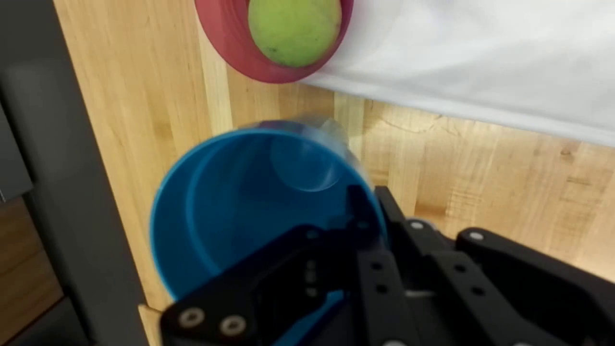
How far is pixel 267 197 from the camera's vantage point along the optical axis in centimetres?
23.6

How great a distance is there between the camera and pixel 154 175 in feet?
1.373

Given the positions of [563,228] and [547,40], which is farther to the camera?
[563,228]

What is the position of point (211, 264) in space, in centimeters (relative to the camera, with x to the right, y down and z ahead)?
(-4.9, 4.7, 18.1)

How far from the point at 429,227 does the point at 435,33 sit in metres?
0.181

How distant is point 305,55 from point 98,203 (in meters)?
2.152

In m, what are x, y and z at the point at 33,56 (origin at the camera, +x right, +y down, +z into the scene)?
(-1.321, -0.561, 1.698)

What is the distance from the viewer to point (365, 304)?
3.14 inches

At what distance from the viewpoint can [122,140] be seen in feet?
1.351

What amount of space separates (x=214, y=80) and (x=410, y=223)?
0.263m

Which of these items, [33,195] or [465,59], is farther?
[33,195]

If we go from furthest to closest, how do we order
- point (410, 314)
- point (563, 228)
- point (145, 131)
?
1. point (145, 131)
2. point (563, 228)
3. point (410, 314)

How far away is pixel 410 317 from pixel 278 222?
163mm

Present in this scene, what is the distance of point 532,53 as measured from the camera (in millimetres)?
240

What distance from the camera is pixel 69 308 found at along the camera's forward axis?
8.636ft

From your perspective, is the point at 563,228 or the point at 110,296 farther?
the point at 110,296

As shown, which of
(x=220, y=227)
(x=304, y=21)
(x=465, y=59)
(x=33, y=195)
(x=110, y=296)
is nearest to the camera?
(x=220, y=227)

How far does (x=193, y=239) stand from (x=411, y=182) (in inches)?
8.00

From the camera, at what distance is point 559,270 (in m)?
0.103

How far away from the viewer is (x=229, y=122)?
34.9cm

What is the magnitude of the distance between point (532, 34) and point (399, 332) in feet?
0.802

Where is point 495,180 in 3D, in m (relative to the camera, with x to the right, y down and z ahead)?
(0.152, 0.006, 0.286)

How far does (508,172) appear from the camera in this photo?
0.918 feet
